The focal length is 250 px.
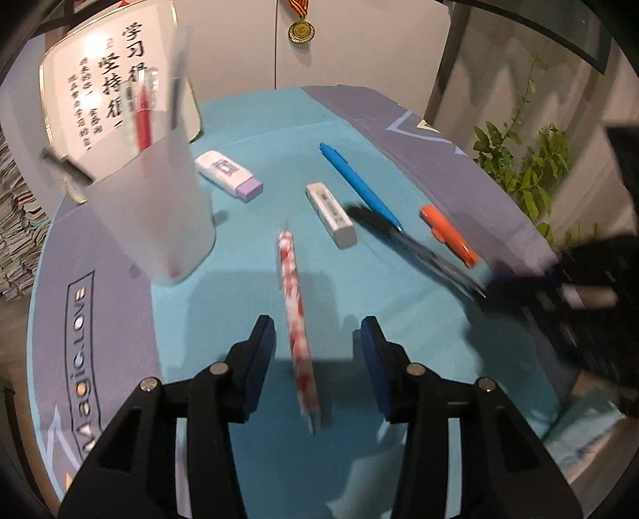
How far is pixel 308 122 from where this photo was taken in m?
0.283

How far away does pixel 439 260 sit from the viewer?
0.162 metres

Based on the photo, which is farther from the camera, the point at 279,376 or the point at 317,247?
the point at 317,247

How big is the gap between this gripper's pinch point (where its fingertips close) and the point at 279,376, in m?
0.037

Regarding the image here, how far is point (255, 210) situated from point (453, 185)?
21.3 centimetres

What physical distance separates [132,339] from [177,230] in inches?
3.18

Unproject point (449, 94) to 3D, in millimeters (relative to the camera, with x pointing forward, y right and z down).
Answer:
(646, 467, -603)

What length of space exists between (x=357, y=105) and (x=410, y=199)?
23.3 cm

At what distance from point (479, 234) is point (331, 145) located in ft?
0.601

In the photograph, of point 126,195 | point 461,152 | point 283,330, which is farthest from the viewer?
point 461,152

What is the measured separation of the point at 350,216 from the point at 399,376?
14.1 cm

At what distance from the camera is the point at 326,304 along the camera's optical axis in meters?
0.150

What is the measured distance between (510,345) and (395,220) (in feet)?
0.454

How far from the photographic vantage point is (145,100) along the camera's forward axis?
3.84 inches

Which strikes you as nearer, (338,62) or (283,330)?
(283,330)

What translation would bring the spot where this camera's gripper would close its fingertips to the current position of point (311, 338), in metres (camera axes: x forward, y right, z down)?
(0.006, -0.005, 0.010)

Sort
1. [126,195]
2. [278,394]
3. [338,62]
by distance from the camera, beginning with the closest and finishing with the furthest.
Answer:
[126,195], [278,394], [338,62]

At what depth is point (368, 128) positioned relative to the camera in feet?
0.943

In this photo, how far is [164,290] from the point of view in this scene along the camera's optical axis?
144 mm

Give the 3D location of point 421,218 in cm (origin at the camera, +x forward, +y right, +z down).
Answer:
(20.1, 8.8, -3.8)

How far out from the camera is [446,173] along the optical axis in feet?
0.817

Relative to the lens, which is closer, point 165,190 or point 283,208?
point 165,190

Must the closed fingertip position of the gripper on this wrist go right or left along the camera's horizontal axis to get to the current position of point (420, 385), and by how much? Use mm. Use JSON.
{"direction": "right", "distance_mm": 33}

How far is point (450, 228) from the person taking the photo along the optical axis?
183 millimetres

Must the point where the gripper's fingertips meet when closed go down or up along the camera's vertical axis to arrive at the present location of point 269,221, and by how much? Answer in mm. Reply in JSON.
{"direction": "up", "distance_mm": 65}

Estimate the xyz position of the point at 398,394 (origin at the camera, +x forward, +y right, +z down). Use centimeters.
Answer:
(7.0, 2.6, 4.5)

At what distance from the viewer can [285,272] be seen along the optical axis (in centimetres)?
15.3
